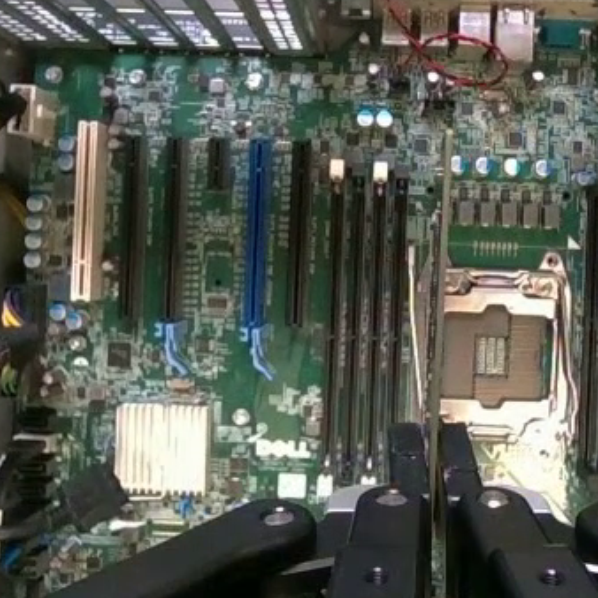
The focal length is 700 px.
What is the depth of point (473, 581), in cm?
10.2
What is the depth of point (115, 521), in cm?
33.9
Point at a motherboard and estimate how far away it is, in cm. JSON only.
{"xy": [276, 246], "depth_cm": 34.1}
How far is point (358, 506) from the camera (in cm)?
11.0
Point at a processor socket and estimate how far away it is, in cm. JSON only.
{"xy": [505, 317], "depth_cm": 33.7}
